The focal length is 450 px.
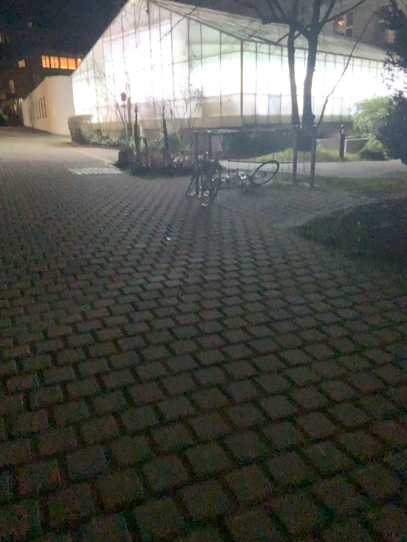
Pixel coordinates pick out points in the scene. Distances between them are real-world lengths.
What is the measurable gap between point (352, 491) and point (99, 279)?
3009 mm

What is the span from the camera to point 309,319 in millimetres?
3428

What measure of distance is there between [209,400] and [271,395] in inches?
13.4

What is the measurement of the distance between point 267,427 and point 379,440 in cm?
53

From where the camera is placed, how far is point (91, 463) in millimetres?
1957

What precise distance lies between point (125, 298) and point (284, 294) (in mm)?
1369

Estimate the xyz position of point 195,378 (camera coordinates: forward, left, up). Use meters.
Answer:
(2.61, 0.04, -0.66)

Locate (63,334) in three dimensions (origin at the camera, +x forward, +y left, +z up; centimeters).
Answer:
(317, 98, -49)

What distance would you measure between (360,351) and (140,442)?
5.25ft

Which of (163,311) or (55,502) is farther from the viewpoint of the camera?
(163,311)

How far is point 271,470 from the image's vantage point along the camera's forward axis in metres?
1.94

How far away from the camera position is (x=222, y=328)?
3252mm

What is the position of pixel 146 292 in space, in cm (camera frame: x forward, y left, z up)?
(394, 49, -24)

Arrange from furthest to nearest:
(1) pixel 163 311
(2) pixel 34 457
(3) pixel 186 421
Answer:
(1) pixel 163 311, (3) pixel 186 421, (2) pixel 34 457

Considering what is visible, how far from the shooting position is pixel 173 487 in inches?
72.6

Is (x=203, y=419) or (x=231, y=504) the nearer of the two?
(x=231, y=504)

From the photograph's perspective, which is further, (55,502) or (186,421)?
(186,421)

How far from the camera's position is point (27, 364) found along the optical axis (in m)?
2.77

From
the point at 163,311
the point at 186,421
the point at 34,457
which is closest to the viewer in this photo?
the point at 34,457

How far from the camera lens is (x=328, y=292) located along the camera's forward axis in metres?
3.99

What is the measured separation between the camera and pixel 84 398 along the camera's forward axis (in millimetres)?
2422

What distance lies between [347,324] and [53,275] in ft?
9.08

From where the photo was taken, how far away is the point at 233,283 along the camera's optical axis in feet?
13.6
